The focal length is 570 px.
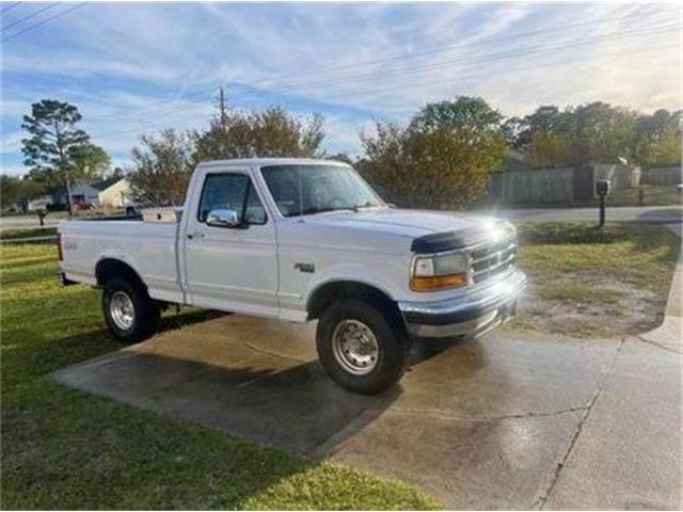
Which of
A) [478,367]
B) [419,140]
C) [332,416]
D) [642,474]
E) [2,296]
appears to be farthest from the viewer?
[419,140]

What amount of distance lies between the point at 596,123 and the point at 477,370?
57.2 metres

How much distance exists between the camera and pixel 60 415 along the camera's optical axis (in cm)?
463

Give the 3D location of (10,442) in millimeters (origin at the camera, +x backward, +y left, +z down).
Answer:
(-4195, 2446, 1375)

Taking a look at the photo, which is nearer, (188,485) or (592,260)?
(188,485)

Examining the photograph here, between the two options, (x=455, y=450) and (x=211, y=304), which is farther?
(x=211, y=304)

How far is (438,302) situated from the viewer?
4.26 metres

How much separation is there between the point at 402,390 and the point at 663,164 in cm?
5481

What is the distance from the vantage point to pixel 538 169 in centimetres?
3934

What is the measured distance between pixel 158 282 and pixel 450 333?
11.5 ft

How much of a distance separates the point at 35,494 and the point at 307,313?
239 cm

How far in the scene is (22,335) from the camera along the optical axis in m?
7.16

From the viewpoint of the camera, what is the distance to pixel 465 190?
48.7ft

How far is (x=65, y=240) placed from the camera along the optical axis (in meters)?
7.35

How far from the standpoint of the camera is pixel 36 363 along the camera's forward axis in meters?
6.03

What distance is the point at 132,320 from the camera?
6.61 m

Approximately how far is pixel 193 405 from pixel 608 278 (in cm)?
697

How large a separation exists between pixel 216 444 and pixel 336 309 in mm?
1411

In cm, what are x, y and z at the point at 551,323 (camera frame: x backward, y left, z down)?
(-657, -242, 78)

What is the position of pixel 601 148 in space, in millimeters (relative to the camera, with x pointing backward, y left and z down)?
(-47469, -21708, -8960)

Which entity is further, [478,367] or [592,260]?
[592,260]

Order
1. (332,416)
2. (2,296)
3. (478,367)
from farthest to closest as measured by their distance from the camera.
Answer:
1. (2,296)
2. (478,367)
3. (332,416)

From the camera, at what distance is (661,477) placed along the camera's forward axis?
3.30 metres
